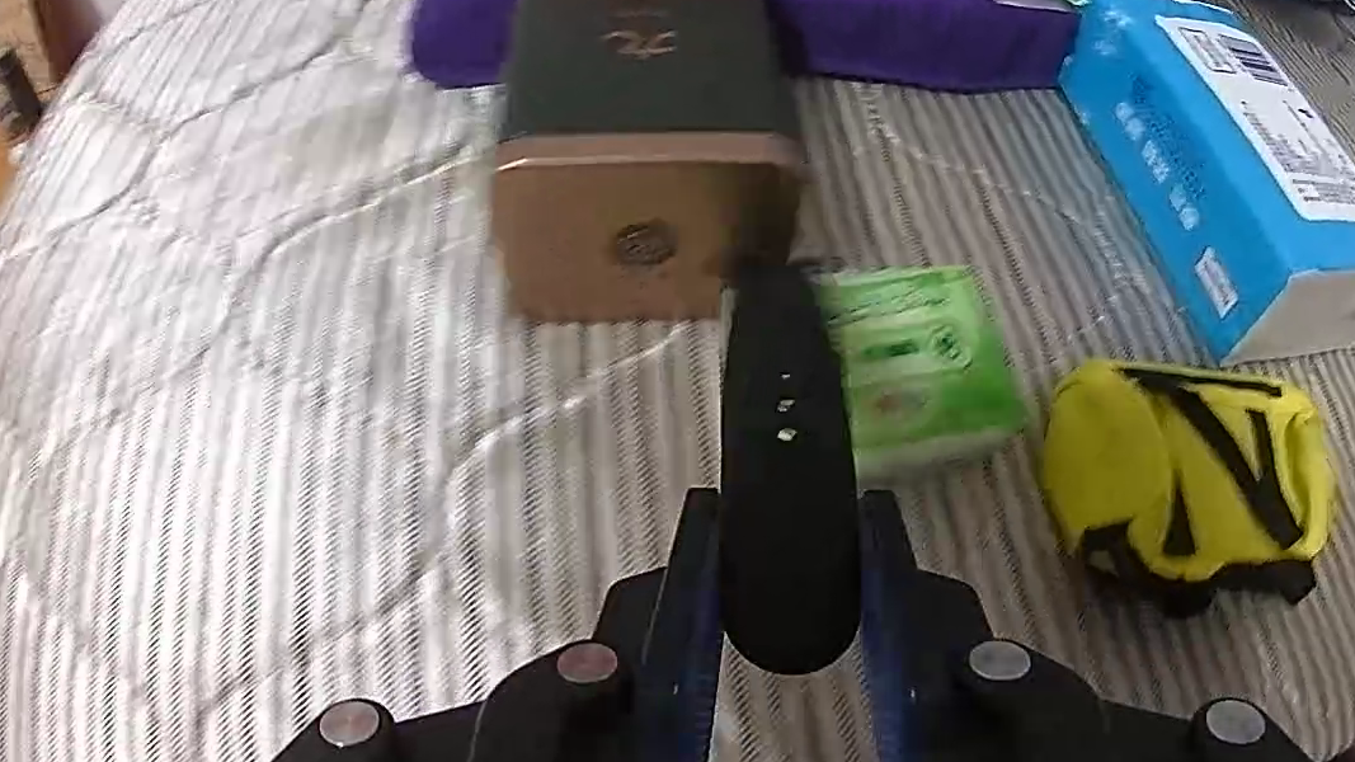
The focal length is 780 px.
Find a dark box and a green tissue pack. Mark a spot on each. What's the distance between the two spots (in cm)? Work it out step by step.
Dark box: pixel (643, 120), depth: about 18.7 cm
Green tissue pack: pixel (922, 367), depth: about 20.5 cm
Offset in the image plane: about 9.5 cm
Depth offset = 20.5 - 18.7 = 1.8 cm
Distance = sqrt(offset in the image plane^2 + depth offset^2) = sqrt(9.5^2 + 1.8^2) = 9.7 cm
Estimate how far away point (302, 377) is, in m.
0.20
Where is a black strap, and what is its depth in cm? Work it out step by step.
Pixel: (782, 475)
Edges: (720, 471), (854, 468)
Size in pixels = sqrt((854 - 720)^2 + (471 - 468)^2) = 134 px
True size: about 1.9 cm
Depth = focal length * true size / size in pixels = 780 * 1.9 / 134 = 11.1 cm
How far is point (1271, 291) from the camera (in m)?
0.21
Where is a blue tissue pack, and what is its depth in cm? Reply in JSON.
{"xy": [1221, 158], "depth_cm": 23.3}
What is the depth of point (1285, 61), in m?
0.42
